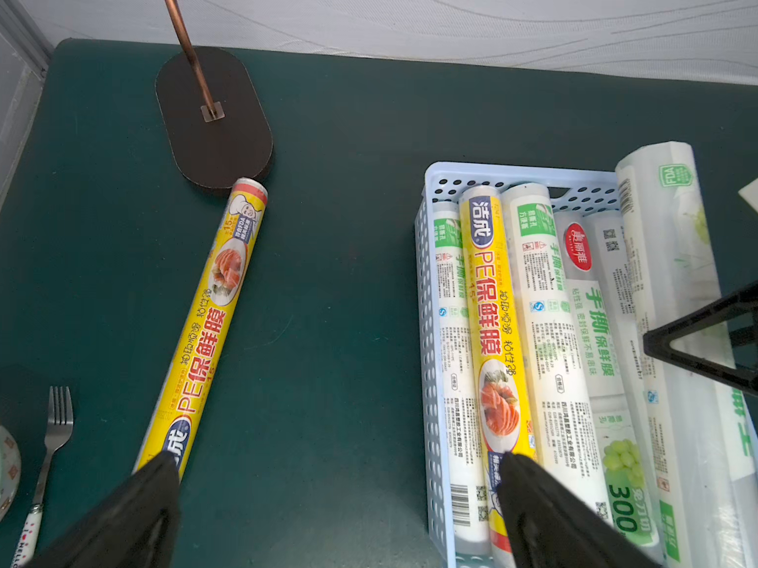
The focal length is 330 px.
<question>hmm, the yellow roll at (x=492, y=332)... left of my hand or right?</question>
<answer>right</answer>
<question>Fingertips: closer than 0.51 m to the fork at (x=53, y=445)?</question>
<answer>yes</answer>
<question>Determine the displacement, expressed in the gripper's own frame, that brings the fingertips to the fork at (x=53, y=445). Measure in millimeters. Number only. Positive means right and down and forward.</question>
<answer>[-271, 174, 150]</answer>
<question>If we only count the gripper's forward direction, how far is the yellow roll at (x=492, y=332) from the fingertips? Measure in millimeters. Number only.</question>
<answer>175</answer>
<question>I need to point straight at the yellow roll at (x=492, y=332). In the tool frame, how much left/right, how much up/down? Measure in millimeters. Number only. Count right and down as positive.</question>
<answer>[128, 72]</answer>
